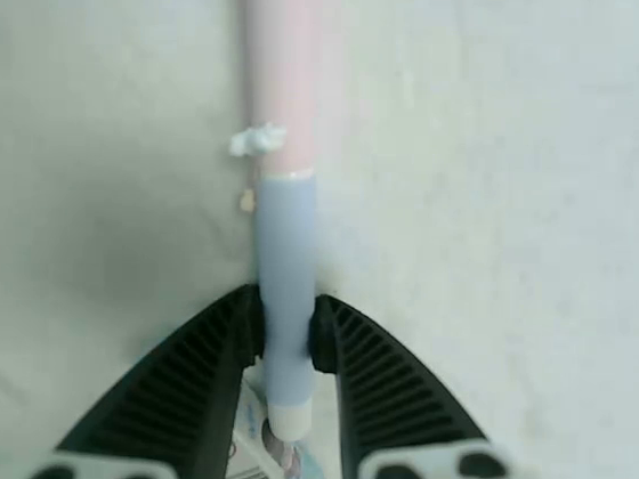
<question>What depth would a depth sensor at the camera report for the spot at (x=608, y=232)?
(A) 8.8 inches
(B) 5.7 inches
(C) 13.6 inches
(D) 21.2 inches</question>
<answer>B</answer>
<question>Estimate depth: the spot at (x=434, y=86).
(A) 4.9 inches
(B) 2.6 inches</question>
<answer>A</answer>
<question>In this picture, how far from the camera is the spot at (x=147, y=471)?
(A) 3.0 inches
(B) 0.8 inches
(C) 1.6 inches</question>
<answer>A</answer>
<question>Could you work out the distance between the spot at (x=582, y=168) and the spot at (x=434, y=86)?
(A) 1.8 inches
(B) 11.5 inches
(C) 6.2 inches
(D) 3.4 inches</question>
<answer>A</answer>
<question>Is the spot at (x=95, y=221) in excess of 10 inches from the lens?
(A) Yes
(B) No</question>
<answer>B</answer>
